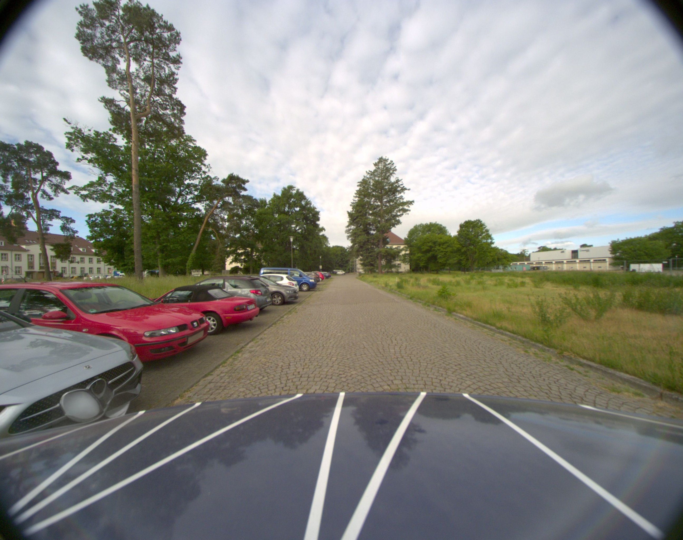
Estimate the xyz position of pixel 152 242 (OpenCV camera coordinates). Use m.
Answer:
(-30.95, -4.83, 38.92)

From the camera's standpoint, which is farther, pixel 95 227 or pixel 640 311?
pixel 95 227

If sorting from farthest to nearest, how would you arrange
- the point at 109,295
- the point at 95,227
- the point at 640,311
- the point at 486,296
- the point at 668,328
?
1. the point at 95,227
2. the point at 486,296
3. the point at 640,311
4. the point at 668,328
5. the point at 109,295

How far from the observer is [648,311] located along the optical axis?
7313mm

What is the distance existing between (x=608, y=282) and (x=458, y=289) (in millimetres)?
8909

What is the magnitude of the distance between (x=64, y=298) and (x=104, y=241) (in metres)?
68.2

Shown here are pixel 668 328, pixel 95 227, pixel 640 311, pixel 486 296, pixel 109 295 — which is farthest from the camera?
pixel 95 227

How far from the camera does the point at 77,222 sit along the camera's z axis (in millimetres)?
39612

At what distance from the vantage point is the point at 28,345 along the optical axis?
298cm

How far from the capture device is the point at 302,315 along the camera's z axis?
9.51m

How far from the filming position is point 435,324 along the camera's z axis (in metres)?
7.54

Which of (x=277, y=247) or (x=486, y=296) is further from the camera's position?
(x=277, y=247)

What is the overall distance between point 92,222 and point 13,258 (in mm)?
42623

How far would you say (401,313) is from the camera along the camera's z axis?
9.56 meters

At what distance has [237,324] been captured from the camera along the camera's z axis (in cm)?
610

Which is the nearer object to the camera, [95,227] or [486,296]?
[486,296]

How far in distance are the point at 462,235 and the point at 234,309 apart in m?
50.7

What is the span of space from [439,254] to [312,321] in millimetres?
60879

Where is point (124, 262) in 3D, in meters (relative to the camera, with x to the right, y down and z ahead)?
(-50.51, -2.31, 55.57)

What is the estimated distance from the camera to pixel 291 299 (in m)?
11.6

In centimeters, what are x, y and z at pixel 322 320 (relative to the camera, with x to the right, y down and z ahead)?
(-70, 166, 827)

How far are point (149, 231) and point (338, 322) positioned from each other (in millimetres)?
47079

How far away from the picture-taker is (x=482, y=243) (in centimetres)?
4528
